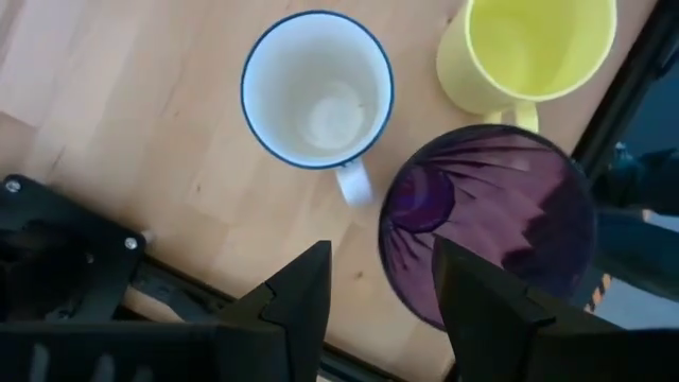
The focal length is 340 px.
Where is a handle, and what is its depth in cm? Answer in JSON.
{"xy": [352, 174], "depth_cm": 20.1}
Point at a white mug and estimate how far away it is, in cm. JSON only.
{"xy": [321, 104], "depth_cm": 29.1}
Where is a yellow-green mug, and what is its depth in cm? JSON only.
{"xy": [524, 48], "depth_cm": 25.7}
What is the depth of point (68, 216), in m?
0.283
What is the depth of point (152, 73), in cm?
29.4
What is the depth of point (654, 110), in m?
0.280
